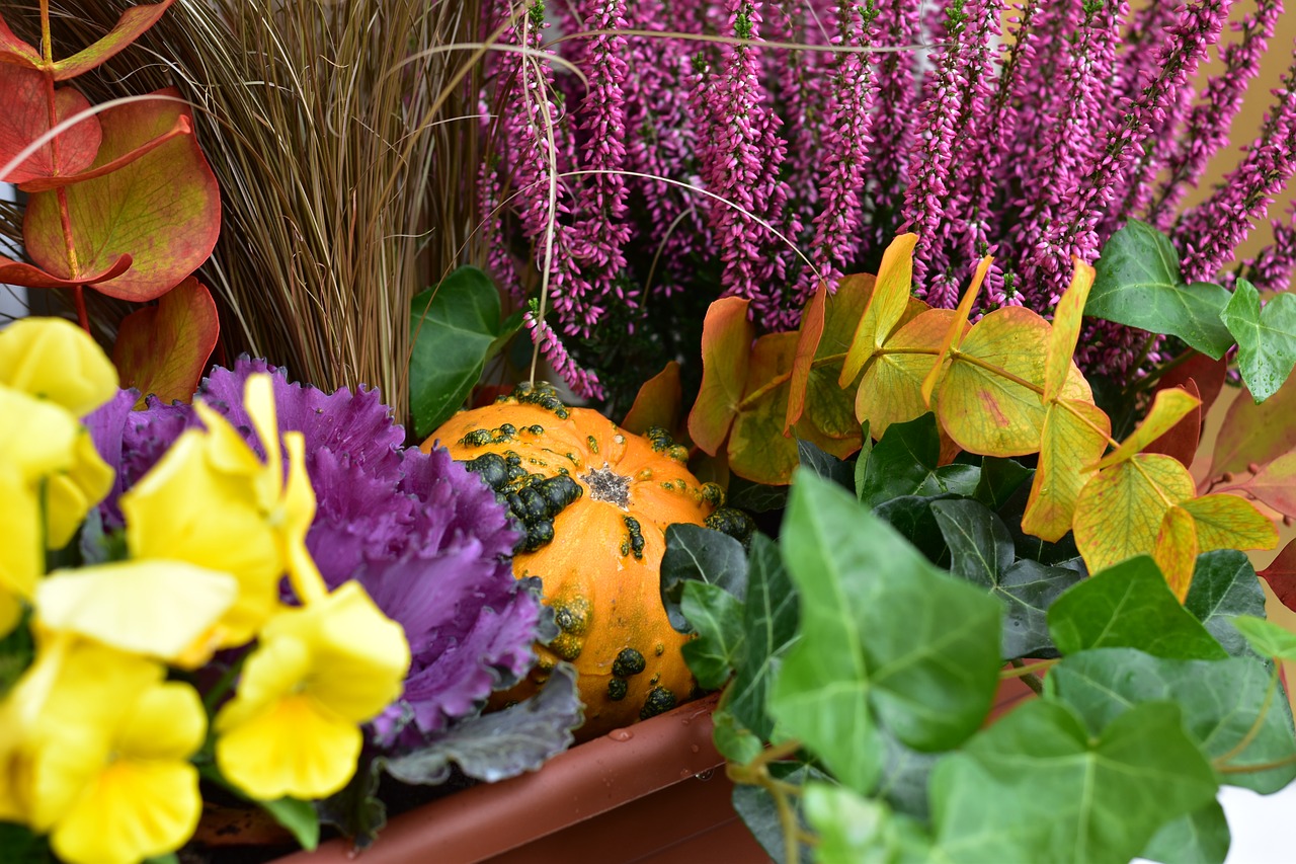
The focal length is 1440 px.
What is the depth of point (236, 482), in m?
0.311
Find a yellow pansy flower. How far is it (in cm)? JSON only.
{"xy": [311, 697], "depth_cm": 31.7}
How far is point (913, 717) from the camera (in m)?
0.313
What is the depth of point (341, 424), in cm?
45.5
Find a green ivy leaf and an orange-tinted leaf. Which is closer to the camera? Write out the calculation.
Green ivy leaf: at (876, 640), depth ≈ 31.2 cm
Orange-tinted leaf: at (135, 208), depth ≈ 45.6 cm
Compare the depths: 31.2 < 45.6
Closer to the camera: green ivy leaf
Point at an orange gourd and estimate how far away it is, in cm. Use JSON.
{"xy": [591, 541], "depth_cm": 46.0}
